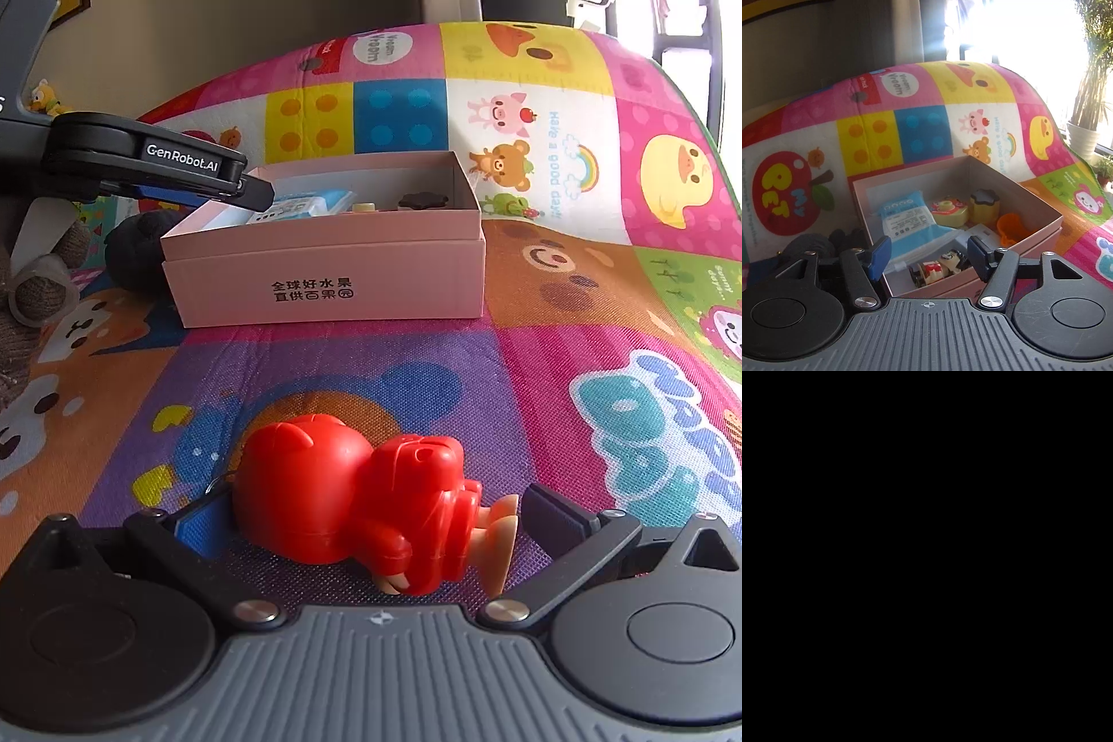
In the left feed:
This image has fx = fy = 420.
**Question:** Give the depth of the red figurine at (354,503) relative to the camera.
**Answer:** Roughly 102 mm.

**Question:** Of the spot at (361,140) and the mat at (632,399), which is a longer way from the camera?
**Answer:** The spot at (361,140) is more distant.

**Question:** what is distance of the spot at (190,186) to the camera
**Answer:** Roughly 139 mm from the viewpoint.

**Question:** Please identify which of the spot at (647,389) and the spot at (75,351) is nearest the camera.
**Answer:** Should be the spot at (647,389).

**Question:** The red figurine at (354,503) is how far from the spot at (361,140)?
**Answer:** About 407 mm.

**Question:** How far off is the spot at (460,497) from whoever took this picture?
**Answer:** About 96 mm.

